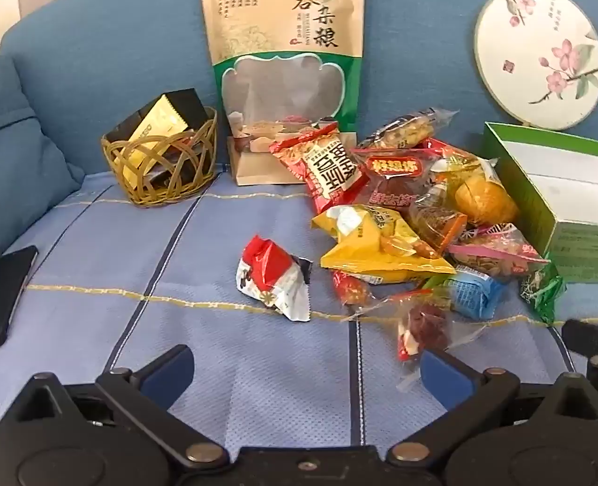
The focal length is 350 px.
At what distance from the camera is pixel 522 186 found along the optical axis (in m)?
0.277

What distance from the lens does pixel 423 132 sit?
0.319 metres

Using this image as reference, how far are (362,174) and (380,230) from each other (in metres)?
0.129

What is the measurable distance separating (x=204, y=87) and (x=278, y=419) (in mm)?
394

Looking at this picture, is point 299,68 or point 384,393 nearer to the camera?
point 384,393

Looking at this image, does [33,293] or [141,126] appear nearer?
[33,293]

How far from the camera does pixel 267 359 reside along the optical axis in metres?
0.209

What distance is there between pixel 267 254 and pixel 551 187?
38.5 cm

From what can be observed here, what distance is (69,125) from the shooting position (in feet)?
1.446

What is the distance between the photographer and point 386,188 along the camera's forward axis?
27.5 centimetres

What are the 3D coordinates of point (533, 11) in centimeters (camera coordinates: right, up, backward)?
(28.6, 29.8, -28.9)

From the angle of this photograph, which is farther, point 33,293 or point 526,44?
point 526,44

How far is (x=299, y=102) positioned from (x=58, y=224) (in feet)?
1.058

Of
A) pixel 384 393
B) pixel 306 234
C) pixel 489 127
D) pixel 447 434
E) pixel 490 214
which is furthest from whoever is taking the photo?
pixel 489 127

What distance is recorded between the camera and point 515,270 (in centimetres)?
23.2

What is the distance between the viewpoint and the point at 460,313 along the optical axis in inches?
9.09

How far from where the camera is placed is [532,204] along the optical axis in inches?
10.05

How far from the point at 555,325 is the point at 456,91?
0.304 metres

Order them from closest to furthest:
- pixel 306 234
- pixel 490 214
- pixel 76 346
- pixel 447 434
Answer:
pixel 447 434
pixel 76 346
pixel 490 214
pixel 306 234

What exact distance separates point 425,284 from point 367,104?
0.255 meters

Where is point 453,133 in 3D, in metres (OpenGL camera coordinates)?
(0.197, 0.143, -0.405)

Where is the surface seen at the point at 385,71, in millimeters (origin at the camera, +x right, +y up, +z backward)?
(104, 212, -384)

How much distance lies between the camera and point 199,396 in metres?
0.186
